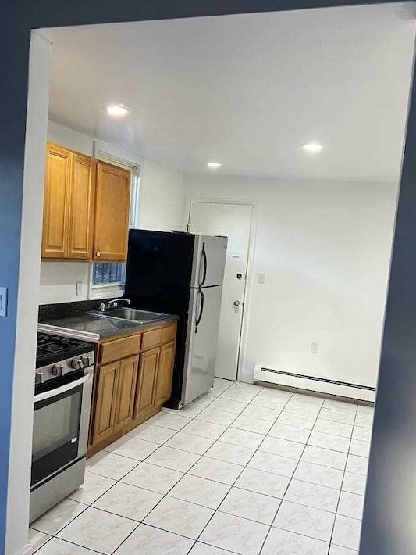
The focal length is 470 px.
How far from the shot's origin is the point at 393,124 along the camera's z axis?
9.14 feet

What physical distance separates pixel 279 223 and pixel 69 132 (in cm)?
246

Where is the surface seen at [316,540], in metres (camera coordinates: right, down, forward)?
(0.58, 1.41, 2.49)

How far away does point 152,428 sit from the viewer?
381 centimetres

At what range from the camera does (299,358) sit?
17.0 feet

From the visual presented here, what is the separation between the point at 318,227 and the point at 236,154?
144cm

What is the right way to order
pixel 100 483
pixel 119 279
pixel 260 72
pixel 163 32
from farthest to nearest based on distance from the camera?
pixel 119 279 > pixel 100 483 > pixel 260 72 > pixel 163 32

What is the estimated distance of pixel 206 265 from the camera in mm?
4356

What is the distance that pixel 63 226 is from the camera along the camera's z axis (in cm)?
327

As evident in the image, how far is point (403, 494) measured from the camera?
4.87 feet

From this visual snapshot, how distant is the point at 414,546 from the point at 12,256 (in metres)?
1.77

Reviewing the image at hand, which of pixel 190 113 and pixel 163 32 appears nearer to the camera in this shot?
pixel 163 32

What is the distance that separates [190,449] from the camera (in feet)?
11.4

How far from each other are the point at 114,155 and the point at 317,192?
2147mm

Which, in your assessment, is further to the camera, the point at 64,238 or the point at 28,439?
the point at 64,238

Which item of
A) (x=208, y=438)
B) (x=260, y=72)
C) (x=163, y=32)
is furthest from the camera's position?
(x=208, y=438)

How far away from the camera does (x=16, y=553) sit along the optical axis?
2.00 metres

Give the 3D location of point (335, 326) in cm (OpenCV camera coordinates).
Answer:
(135, 52, 503)

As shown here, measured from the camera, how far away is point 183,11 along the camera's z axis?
166 cm

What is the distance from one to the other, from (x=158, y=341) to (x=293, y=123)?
199cm

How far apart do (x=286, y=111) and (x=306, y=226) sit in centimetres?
249

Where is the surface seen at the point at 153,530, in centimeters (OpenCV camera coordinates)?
(-29, 133, 245)

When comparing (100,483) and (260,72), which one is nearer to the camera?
(260,72)
